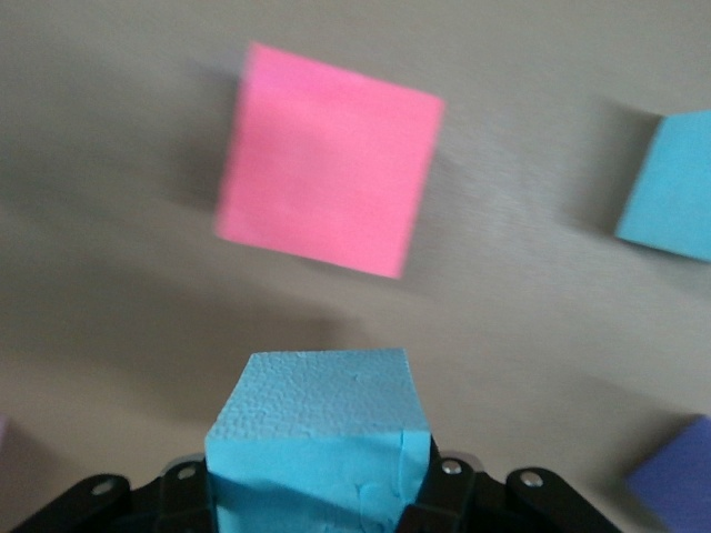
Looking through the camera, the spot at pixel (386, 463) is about 11.3 centimetres away.
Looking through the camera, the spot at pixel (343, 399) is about 13.0 centimetres away.
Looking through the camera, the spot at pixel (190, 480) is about 10.8 centimetres away.
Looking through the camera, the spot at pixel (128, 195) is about 18.6 centimetres away.
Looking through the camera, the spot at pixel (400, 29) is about 18.1 centimetres away.
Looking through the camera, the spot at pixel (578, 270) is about 21.2 centimetres away.
